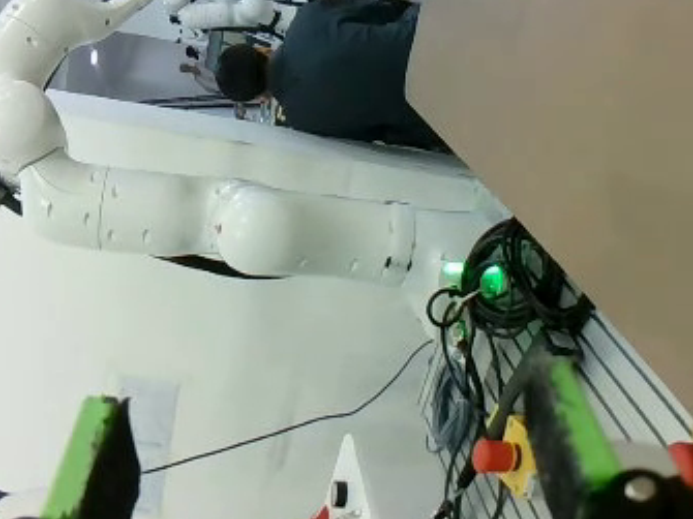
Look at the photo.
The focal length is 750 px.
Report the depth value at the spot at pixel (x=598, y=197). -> The spot at pixel (x=598, y=197) sits about 21.2in away.
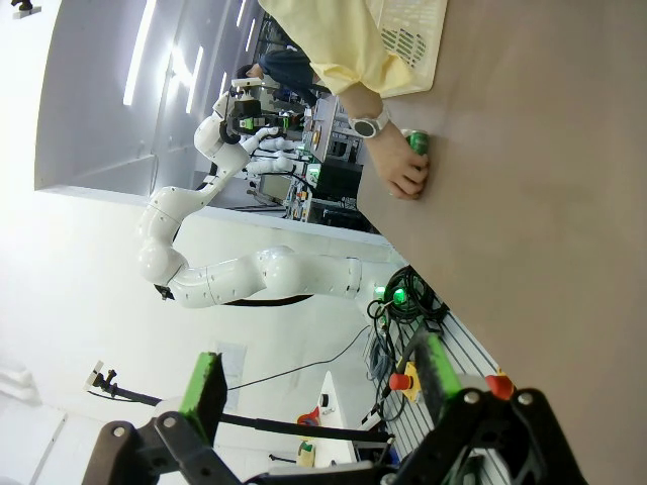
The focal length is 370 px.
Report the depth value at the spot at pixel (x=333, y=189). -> The spot at pixel (x=333, y=189) sits about 105.6in away.
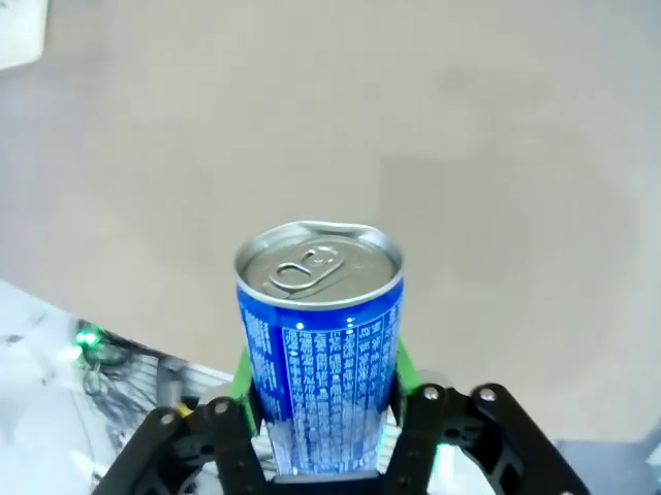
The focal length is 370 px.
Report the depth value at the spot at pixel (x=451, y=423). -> The spot at pixel (x=451, y=423) sits about 3.8in away.
